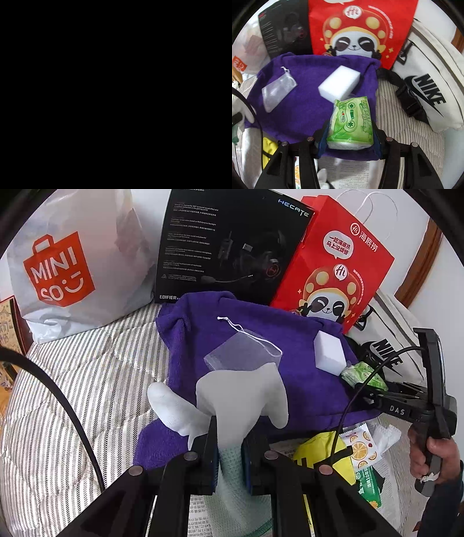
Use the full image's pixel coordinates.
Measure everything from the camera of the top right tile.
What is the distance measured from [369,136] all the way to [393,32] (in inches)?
8.06

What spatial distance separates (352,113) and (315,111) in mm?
93

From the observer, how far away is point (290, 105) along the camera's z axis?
6.48 inches

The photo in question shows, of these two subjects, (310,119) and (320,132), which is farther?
(310,119)

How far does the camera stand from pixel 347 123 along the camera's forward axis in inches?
3.90

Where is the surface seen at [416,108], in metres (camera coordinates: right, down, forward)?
(0.153, 0.022, 0.161)

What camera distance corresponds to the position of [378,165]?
0.12 metres

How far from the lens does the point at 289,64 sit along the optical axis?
0.21m

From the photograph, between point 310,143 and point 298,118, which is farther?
point 298,118

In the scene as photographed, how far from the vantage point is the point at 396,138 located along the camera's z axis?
156 millimetres

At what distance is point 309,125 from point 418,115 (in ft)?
0.82

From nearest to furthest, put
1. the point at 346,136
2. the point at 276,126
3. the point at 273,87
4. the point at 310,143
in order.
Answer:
the point at 310,143 < the point at 346,136 < the point at 276,126 < the point at 273,87

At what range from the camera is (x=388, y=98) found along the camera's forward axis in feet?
0.68

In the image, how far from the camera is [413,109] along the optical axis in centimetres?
17.0

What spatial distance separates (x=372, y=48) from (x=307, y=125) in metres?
0.22

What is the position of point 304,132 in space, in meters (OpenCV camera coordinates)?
(-0.083, 0.062, 0.142)

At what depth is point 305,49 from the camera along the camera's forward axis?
20.8cm
